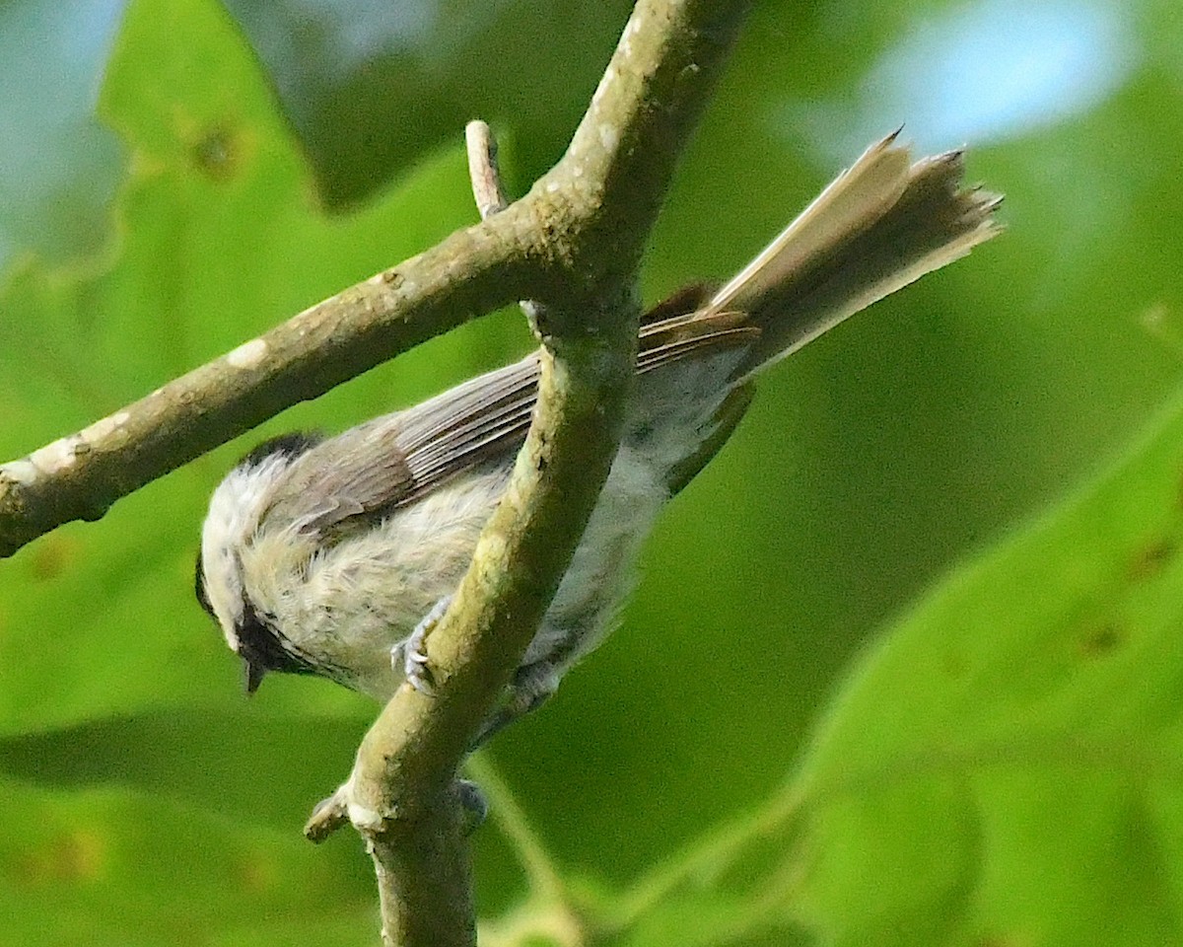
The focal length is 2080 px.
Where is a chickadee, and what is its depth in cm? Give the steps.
Pixel: (456, 449)
Edge pixels: (226, 638), (989, 194)
Apparent span = √((989 - 226)² + (638 - 194)²) = 883 px
Real span ≈ 11.5 cm
Distance from the camera = focal length × real span / apparent span = 2080 × 11.5 / 883 = 27.1 cm
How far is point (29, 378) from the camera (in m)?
0.356
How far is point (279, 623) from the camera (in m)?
0.281
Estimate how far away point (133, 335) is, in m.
0.355
